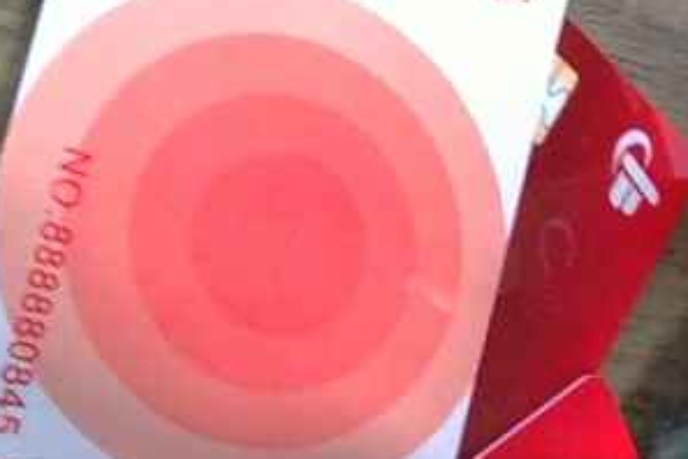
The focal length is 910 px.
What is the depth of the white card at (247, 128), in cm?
9.7
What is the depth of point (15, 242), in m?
0.082
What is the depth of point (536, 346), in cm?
11.1
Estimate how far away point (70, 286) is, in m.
0.084
